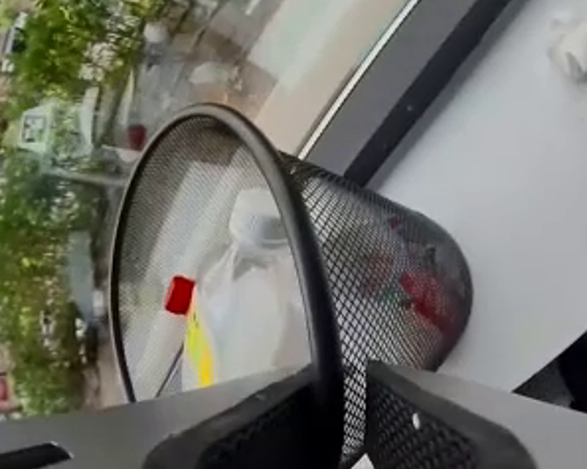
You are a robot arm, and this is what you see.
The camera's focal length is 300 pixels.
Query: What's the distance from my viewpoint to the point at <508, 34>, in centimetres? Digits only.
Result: 23.6
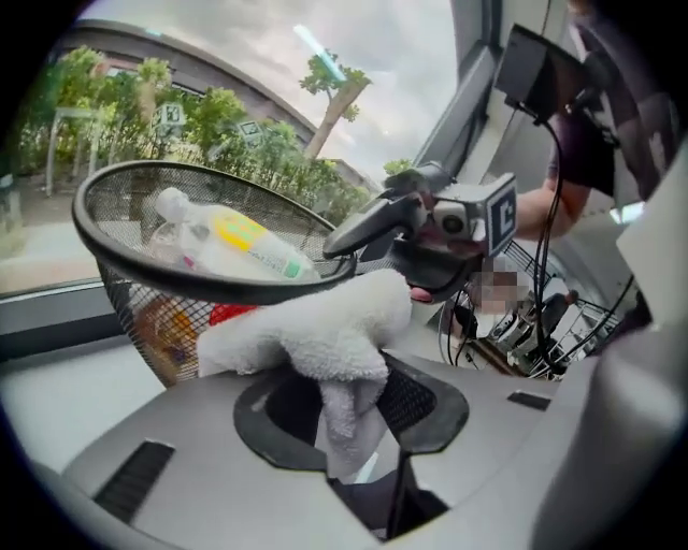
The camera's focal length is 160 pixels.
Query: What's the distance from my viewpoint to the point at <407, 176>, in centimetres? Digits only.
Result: 14.3
